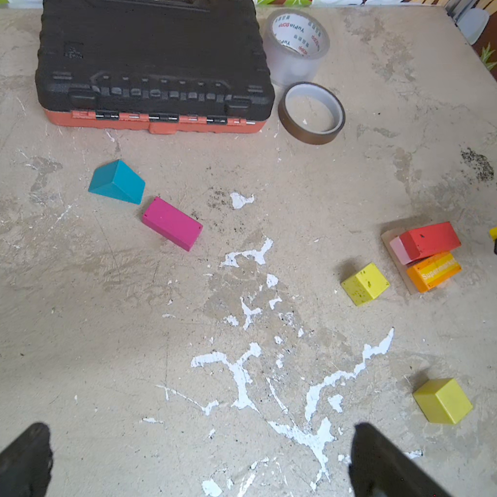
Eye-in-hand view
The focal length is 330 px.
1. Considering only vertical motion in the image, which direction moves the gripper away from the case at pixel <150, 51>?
down
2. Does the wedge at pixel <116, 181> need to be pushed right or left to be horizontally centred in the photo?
right
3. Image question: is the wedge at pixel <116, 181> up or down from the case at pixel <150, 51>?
down
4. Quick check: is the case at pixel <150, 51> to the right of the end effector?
no
